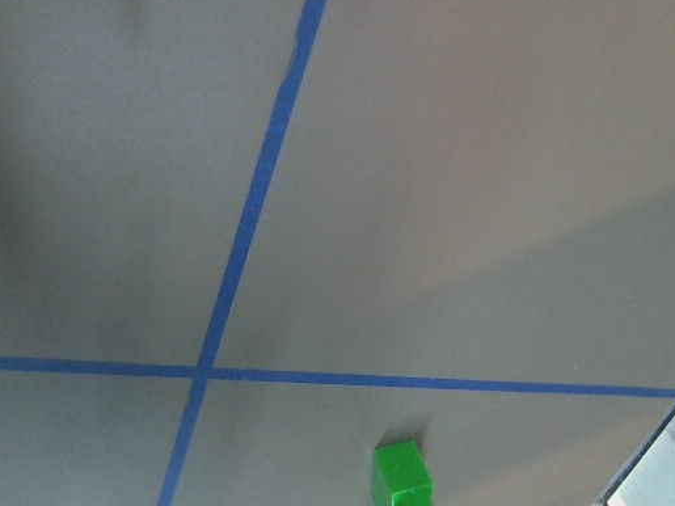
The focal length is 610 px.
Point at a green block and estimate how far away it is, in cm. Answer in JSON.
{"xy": [403, 483], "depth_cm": 42.8}
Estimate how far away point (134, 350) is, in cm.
35.6
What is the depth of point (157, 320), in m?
0.348
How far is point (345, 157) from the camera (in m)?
0.317
